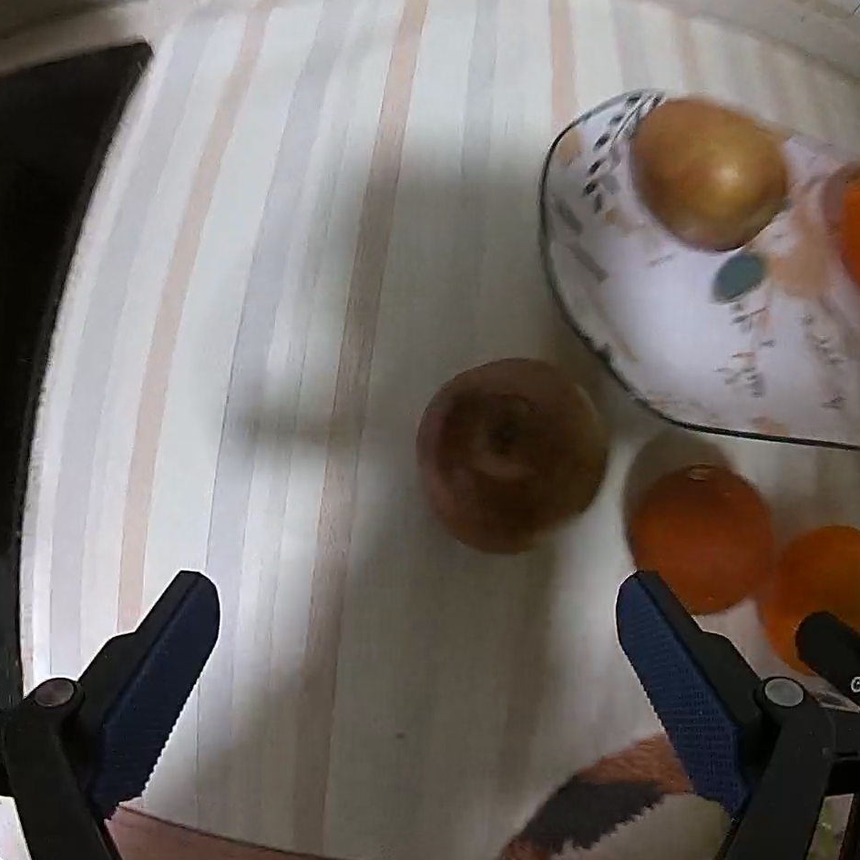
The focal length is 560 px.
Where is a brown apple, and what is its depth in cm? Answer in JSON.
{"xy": [511, 455], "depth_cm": 15.3}
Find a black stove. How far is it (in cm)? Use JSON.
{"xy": [28, 240], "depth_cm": 21.9}
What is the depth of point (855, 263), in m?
0.198
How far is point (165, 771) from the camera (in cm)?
18.7
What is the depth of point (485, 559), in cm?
20.2
